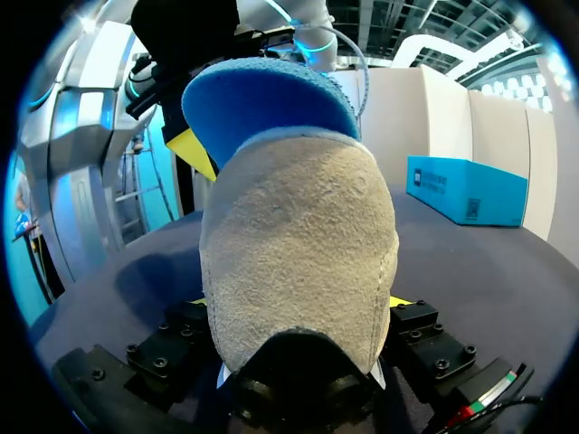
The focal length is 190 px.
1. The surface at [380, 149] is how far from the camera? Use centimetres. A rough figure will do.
In this image, the depth of the surface at [380, 149] is roughly 163 cm.
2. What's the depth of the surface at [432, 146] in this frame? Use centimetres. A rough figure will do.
The distance from the camera to the surface at [432, 146] is 128 cm.
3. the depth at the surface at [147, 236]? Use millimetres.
The depth of the surface at [147, 236] is 289 mm.
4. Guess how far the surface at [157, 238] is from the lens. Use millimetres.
The surface at [157, 238] is at a depth of 283 mm.
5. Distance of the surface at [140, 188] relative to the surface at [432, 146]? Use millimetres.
distance from the surface at [432, 146] to the surface at [140, 188] is roughly 3054 mm
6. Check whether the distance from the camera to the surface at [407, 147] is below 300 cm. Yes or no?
Yes
